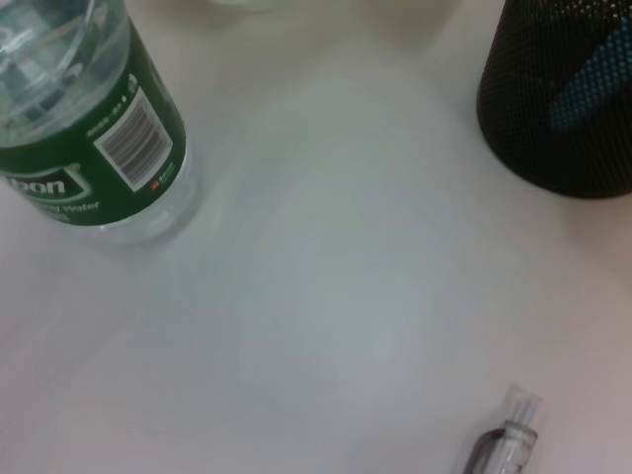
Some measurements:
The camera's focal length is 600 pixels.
Does point (50, 240) lie beyond 10 centimetres of the camera? (yes/no)
yes
Point (147, 362) is how far from the camera in cm?
approx. 20.8 centimetres
Is it more than 30 centimetres from the camera to point (217, 348)? (yes/no)
no
Report the depth value at point (69, 418). (Unit: cm)
approx. 20.3 centimetres
Tell me the distance from the viewpoint to point (302, 264). (Unit: cm)
approx. 21.9 centimetres
I need to know if point (86, 236) is closer than 50 centimetres to the camera. (yes/no)
yes
What is the Euclidean distance between point (86, 236) and point (69, 418) in cm?
approx. 6.6 centimetres
